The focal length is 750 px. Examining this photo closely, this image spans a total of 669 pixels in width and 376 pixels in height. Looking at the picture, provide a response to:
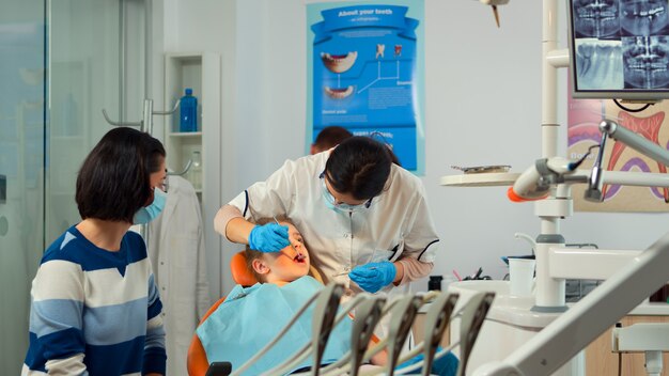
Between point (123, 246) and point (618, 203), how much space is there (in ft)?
8.31

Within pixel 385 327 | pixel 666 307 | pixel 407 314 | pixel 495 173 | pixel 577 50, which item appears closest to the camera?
pixel 407 314

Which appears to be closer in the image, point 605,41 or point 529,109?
point 605,41

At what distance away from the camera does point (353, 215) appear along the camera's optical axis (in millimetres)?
2393

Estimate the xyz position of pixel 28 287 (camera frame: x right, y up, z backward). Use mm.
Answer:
(-1180, -385, -2871)

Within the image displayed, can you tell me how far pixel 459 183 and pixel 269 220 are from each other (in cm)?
91

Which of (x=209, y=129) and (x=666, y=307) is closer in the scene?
(x=666, y=307)

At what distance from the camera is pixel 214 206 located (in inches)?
148

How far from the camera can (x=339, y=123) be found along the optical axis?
3.92 meters

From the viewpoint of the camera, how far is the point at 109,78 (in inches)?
137

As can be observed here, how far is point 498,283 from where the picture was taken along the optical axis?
201 cm

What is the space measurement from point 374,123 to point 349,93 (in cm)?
21

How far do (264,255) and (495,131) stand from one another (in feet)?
5.91

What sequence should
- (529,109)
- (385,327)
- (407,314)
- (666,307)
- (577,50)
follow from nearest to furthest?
(407,314) < (577,50) < (385,327) < (666,307) < (529,109)

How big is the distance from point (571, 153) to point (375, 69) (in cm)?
107

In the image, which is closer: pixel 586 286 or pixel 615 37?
pixel 615 37

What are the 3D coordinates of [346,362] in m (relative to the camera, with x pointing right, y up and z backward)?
(0.02, -0.23, -0.98)

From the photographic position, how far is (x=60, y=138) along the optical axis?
310cm

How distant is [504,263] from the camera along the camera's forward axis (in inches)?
143

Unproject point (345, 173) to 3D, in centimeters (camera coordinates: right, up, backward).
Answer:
(3, 4, -214)

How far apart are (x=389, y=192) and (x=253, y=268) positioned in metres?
0.50

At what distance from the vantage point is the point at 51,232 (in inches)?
120

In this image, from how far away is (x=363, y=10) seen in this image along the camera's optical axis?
3.89m
